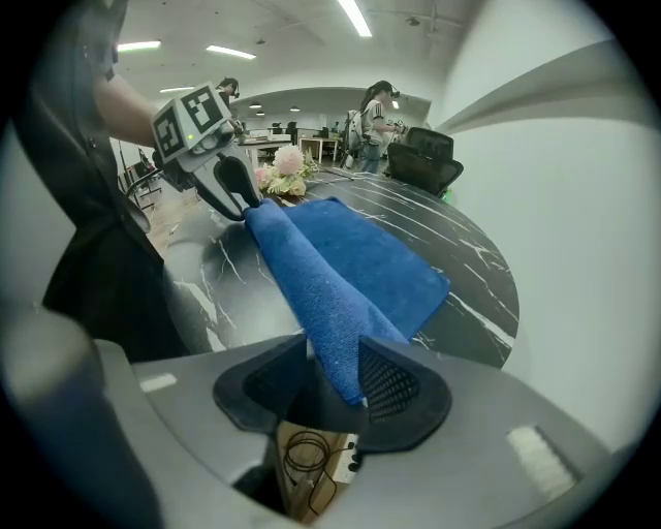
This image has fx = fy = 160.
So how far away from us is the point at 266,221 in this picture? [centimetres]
21.3 cm
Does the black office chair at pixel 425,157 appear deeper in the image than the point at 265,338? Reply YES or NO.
YES
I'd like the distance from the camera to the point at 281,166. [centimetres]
31.5 cm
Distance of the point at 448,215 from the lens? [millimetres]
400 mm
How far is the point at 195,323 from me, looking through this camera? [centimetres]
11.5 cm
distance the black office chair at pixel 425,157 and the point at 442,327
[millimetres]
1077 mm
